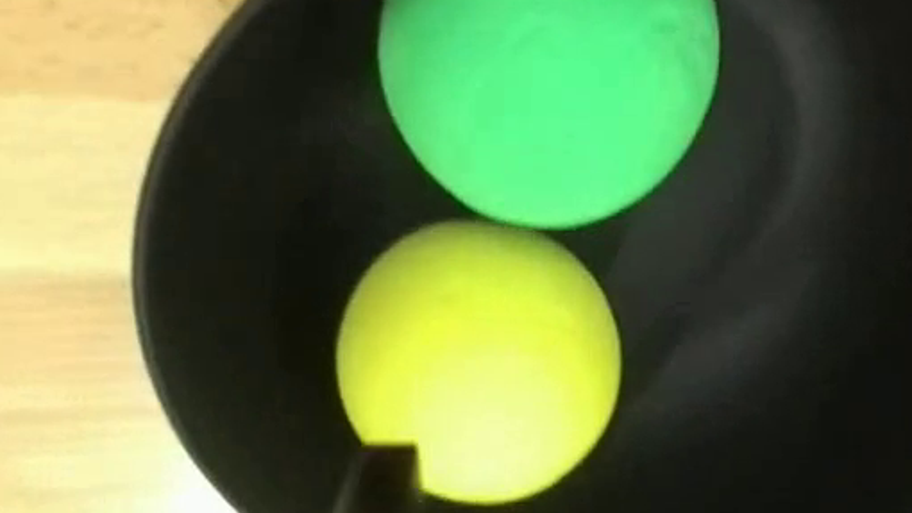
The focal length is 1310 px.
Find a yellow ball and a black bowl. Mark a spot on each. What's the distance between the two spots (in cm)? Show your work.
Yellow ball: pixel (474, 340), depth ≈ 24.2 cm
Black bowl: pixel (841, 272), depth ≈ 28.5 cm
Difference across the image ≈ 7.8 cm
Depth difference = 28.5 - 24.2 = 4.3 cm
Straight-line distance = √(difference across the image² + depth difference²) = √(7.8² + 4.3²) = 8.9 cm
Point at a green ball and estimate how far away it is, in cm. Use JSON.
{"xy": [546, 40], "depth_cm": 20.1}
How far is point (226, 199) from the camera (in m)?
0.24
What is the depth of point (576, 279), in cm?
25.7
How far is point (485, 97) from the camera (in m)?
0.21
